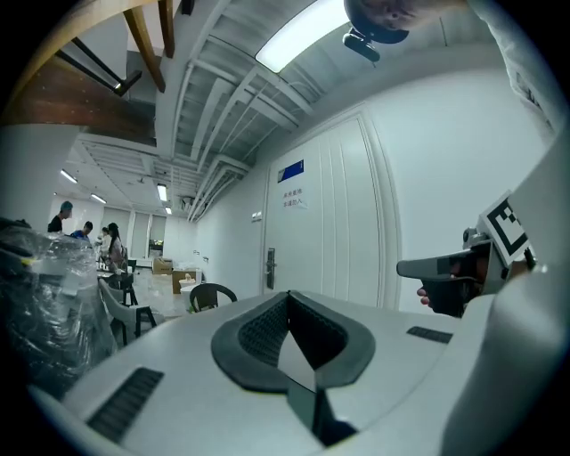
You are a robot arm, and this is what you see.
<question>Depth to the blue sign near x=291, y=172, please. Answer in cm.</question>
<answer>107 cm</answer>
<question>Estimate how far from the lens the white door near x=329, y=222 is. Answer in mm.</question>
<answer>798 mm</answer>
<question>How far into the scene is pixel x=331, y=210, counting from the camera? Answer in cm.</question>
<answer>80 cm</answer>
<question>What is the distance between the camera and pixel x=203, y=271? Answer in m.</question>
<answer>3.40 m</answer>
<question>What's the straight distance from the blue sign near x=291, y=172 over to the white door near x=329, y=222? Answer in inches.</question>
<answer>22 in</answer>
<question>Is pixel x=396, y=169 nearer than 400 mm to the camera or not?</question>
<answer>no</answer>
